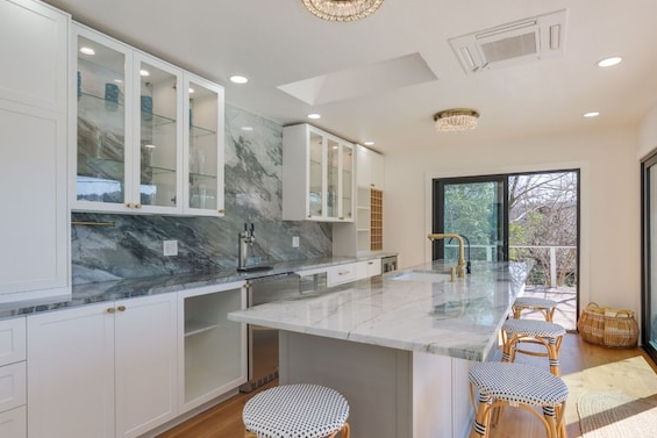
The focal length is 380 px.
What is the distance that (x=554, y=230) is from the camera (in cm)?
611

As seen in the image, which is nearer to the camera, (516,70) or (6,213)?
(6,213)

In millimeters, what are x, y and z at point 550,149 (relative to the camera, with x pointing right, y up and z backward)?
(2627, 823, -4398)

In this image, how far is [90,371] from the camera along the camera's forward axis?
1.84m

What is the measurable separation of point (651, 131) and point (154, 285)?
4.27m

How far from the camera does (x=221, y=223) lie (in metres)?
3.32

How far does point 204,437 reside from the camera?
2.22m

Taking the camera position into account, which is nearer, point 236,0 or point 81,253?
point 236,0

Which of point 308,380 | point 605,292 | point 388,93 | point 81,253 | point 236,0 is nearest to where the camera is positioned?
point 308,380

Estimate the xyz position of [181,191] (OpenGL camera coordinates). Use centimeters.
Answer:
(-98, 19, -257)

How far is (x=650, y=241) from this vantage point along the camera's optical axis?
3698 mm

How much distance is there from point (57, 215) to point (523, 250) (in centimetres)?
633

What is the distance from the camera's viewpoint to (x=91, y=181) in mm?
2110

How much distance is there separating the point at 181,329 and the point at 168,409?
46 cm

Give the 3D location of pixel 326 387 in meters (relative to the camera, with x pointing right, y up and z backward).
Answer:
(-0.01, -0.63, -1.41)

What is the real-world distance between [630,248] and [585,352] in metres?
1.30

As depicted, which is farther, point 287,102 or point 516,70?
point 287,102

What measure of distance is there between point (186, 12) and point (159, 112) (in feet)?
2.44

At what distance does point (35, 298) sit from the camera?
1.75 meters

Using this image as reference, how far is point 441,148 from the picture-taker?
509 centimetres

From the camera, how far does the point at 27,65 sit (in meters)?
1.77

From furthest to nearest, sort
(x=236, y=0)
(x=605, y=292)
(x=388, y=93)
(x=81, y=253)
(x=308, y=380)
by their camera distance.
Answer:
(x=605, y=292)
(x=388, y=93)
(x=81, y=253)
(x=236, y=0)
(x=308, y=380)

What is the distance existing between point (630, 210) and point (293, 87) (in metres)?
3.78
